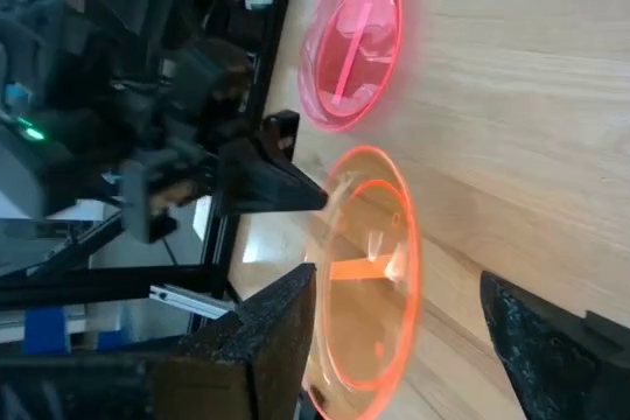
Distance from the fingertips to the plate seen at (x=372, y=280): 9.1 inches.
